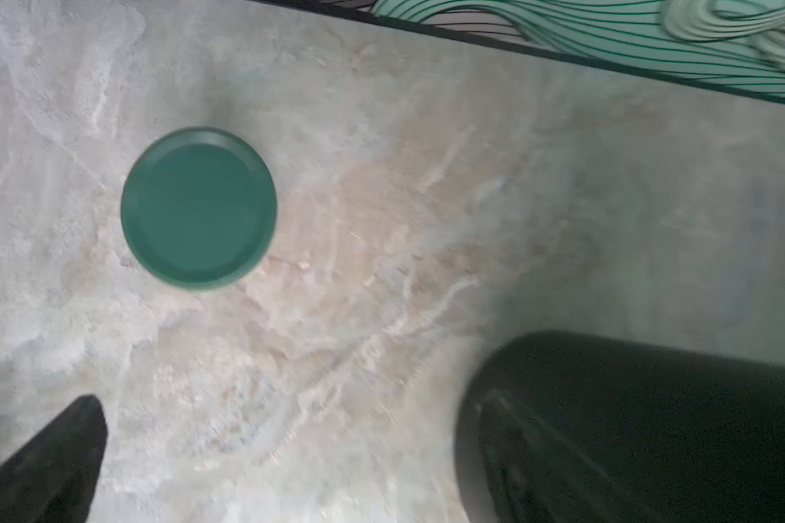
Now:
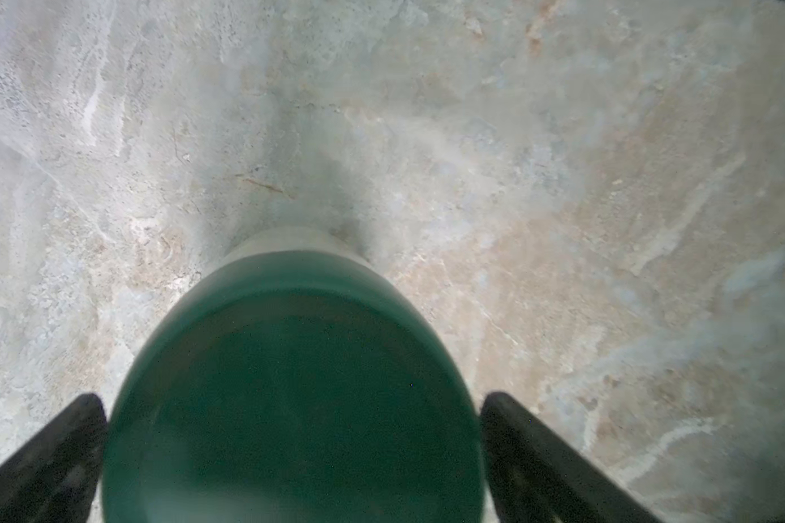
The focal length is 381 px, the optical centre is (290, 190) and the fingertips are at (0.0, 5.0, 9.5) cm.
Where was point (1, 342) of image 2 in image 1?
[32, 257]
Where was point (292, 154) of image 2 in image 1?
[219, 133]
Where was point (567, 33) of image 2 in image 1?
[371, 64]
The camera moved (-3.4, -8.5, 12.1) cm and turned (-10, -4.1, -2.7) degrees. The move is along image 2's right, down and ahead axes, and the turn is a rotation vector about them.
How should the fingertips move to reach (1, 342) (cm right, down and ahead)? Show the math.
Match in image 1: (32, 257)
Lens distortion: small
With the camera's turn undone = (32, 257) rotated by (10, 4.1, 2.7) degrees = (72, 178)
Disparity in y = 178 − 342 = -164 px
Pixels from centre = 178 − 190 = -12 px
Depth = (focal length × move down − pixels from centre × move ahead) ÷ disparity = (381 × (-8.5) − (-12) × 12.1) ÷ (-164) = (-3238.5 − (-145.2)) ÷ (-164) = -3093.3 ÷ (-164) = 18.9 cm
Right of the camera ≈ -14.3 cm
Down from the camera ≈ 7.0 cm
From the fingertips = (right, down, depth) − fingertips = (-14.3, 7.0, 18.9) − (0.0, 5.0, 9.5) = (-14.3, 2.0, 9.4) cm
Would the fingertips close on that exact spot? no
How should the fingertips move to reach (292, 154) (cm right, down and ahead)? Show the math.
Match in image 1: (219, 133)
Lens distortion: small
With the camera's turn undone = (219, 133) rotated by (10, 4.1, 2.7) degrees = (249, 61)
Disparity in y = 61 − 154 = -93 px
Pixels from centre = 61 − 190 = -129 px
Depth = (focal length × move down − pixels from centre × move ahead) ÷ disparity = (381 × (-8.5) − (-129) × 12.1) ÷ (-93) = (-3238.5 − (-1560.9)) ÷ (-93) = -1677.6 ÷ (-93) = 18.0 cm
Right of the camera = (x − centre x) × depth ÷ focal length = (292 − 290) × 18.0 ÷ 381 = 0.1 cm
Down from the camera = (y − centre y) × depth ÷ focal length = (154 − 190) × 18.0 ÷ 381 = -1.7 cm
From the fingertips = (right, down, depth) − fingertips = (0.1, -1.7, 18.0) − (0.0, 5.0, 9.5) = (0.1, -6.7, 8.5) cm
Would the fingertips close on that exact spot? no
